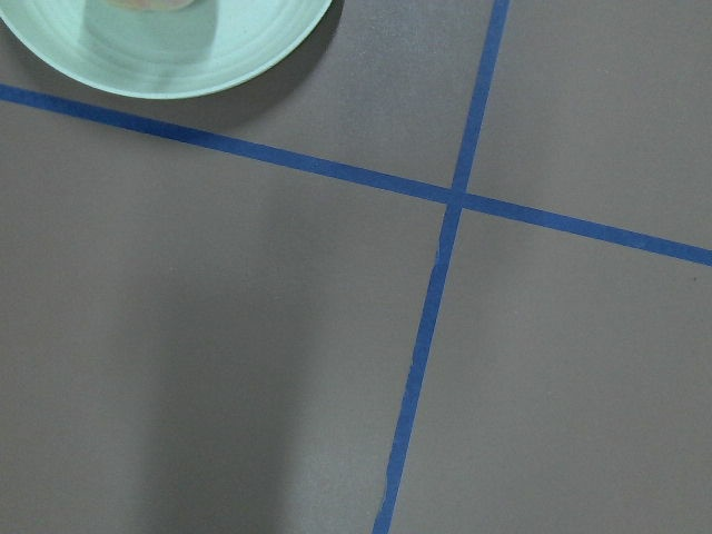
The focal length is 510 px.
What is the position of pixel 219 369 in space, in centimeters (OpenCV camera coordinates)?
(-8.6, 6.6, 32.4)

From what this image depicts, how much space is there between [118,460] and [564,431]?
0.932 ft

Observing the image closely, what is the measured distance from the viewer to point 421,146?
13.02 inches

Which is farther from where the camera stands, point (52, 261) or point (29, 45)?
point (52, 261)

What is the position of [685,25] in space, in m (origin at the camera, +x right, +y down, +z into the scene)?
(0.219, -0.159, 0.338)

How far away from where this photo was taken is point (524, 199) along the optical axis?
0.333 metres

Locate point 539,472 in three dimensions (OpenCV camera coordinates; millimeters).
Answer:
(118, 133, 330)

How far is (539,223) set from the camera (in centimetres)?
33.3

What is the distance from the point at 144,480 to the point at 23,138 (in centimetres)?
22.8

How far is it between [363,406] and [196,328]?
0.383ft

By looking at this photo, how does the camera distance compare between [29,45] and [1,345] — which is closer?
[29,45]

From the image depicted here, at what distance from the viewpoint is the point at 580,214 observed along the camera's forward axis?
33.4 centimetres

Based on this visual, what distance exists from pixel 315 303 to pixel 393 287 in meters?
0.051

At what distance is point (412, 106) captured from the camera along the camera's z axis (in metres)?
0.331

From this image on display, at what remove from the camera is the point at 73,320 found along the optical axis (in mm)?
321

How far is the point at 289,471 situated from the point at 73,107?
0.878 ft

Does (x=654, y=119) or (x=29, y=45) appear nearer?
(x=29, y=45)

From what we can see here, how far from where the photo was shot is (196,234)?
32.5cm

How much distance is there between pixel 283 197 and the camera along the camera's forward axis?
32.7cm

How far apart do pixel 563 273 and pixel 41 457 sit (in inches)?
13.81

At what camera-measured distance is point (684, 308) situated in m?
0.335
